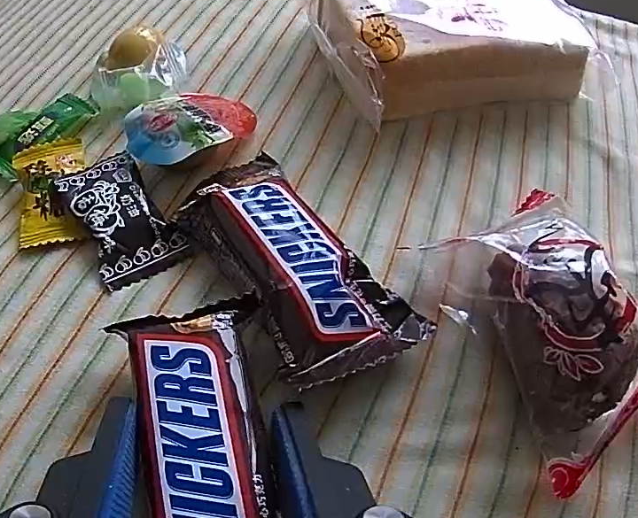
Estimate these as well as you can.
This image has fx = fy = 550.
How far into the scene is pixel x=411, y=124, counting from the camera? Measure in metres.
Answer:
approximately 0.208 metres
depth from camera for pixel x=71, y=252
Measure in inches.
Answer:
approximately 6.6 inches
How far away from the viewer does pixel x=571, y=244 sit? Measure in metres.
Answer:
approximately 0.128 metres
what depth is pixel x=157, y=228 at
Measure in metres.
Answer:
approximately 0.167 metres
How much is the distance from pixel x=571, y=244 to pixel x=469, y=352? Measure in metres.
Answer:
approximately 0.045 metres
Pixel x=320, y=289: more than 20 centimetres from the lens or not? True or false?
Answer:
false
